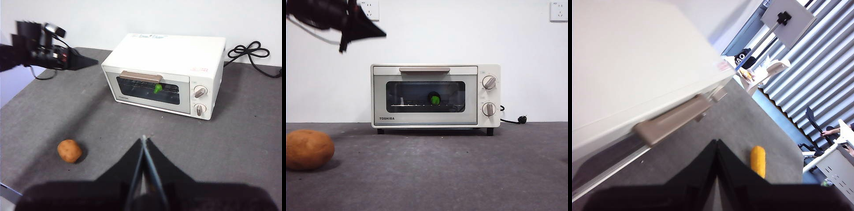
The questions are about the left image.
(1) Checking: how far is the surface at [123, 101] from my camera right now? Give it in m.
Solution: approximately 0.769 meters
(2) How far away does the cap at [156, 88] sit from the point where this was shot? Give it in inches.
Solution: approximately 25.0 inches
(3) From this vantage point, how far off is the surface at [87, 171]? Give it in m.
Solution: approximately 0.622 meters
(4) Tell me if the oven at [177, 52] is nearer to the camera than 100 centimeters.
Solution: yes
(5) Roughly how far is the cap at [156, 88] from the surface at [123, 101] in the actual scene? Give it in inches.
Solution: approximately 7.2 inches
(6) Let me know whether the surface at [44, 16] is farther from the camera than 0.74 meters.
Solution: yes
